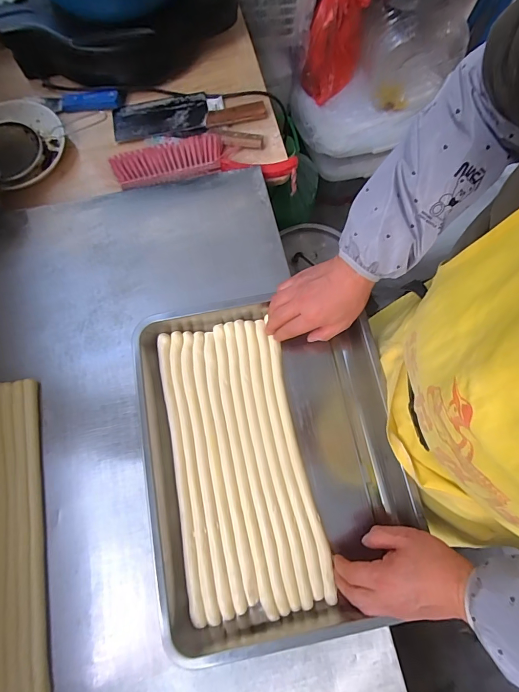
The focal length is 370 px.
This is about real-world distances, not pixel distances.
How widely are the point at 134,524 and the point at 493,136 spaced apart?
0.611 meters

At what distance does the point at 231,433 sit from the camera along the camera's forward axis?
53.7cm

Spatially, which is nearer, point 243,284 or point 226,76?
point 243,284

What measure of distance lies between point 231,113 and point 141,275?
0.383 metres

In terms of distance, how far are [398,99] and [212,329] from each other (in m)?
0.984

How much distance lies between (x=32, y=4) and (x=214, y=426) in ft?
2.624

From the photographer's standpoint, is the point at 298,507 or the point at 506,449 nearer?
the point at 506,449

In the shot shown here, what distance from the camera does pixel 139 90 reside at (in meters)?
0.728

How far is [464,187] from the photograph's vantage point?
1.257 ft

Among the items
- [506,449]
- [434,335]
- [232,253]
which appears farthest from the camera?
[232,253]

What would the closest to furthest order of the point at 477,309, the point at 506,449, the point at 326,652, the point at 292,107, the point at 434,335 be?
the point at 506,449, the point at 477,309, the point at 434,335, the point at 326,652, the point at 292,107

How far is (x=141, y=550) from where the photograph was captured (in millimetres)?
490

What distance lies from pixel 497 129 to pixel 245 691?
0.686m

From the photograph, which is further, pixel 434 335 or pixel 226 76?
pixel 226 76

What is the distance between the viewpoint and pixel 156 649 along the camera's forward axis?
467 mm

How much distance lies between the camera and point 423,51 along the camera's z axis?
925mm

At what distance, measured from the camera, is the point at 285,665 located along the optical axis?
1.516ft

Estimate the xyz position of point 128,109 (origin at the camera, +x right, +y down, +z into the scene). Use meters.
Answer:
(-0.262, -0.473, 0.734)

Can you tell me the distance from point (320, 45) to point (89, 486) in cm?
118.7

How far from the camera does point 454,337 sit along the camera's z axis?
29.4 cm

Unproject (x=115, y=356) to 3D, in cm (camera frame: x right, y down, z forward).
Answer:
(-22.1, 1.5, 56.2)

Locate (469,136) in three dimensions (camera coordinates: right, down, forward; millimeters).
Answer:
(202, -202, 354)

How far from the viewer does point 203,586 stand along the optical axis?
1.522 ft
